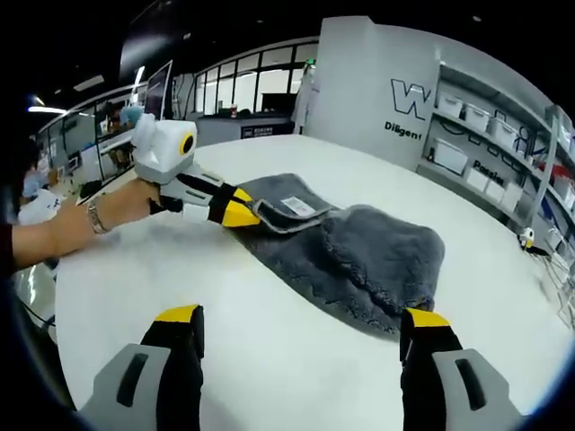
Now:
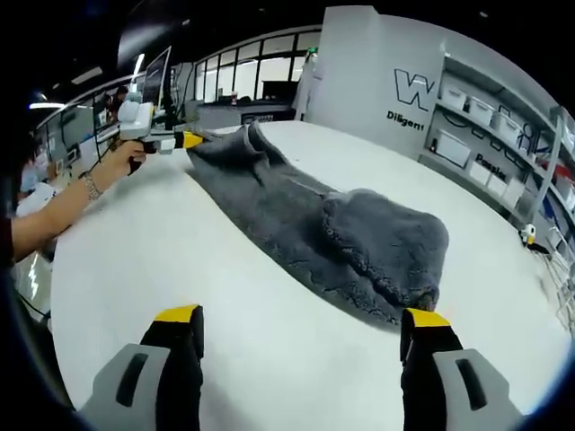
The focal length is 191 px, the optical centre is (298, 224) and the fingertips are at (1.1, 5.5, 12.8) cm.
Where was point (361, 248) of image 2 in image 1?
[359, 263]
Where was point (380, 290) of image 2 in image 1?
[377, 302]
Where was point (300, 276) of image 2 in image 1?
[302, 290]
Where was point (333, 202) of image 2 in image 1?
[332, 220]
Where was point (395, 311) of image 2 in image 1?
[392, 321]
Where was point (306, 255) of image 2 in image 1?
[308, 270]
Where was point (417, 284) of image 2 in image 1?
[412, 295]
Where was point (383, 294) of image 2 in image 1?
[380, 305]
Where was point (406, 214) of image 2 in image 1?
[403, 227]
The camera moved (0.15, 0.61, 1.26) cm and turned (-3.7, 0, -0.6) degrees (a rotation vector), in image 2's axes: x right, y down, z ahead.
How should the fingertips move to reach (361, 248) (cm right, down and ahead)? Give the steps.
In image 1: (359, 263)
Lens distortion: small
Corrected for the turn = (359, 263) rotated by (3.7, 0, 0.6) degrees = (358, 251)
Disparity in x = 358 - 361 = -3 px, too small to triangulate
Depth: about 18.2 cm
Right of the camera: about 6.3 cm
Down from the camera: about 2.4 cm
From the fingertips = (right, down, depth) - fingertips = (6.3, 2.4, 18.2) - (1.1, 5.5, 12.8) = (5.2, -3.1, 5.4) cm
Would the fingertips close on that exact spot? no
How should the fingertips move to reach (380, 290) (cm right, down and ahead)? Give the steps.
In image 1: (377, 302)
Lens distortion: too large to triangulate
Depth: about 16.2 cm
Right of the camera: about 7.9 cm
Down from the camera: about 6.3 cm
From the fingertips = (right, down, depth) - fingertips = (7.9, 6.3, 16.2) - (1.1, 5.5, 12.8) = (6.8, 0.8, 3.4) cm
Would the fingertips close on that exact spot? no
